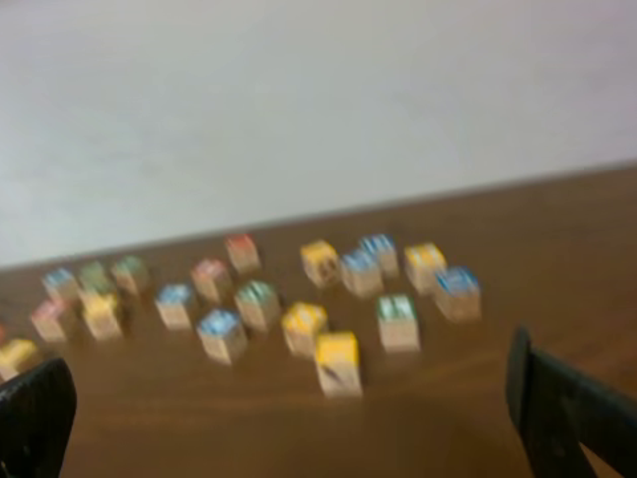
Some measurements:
Is the yellow-topped cube at (335, 344) at a distance of less than 10 cm from the tips of the gripper fingers? Write 1 for yes and 0 for no. 0
Where does the yellow cube at (320, 259) sit, left or right, with respect to the gripper? The answer is right.
How far off is the yellow cube at (320, 259) from whoever took this picture? Report lengths in cm. Round it. The camera is 46 cm from the yellow cube at (320, 259).
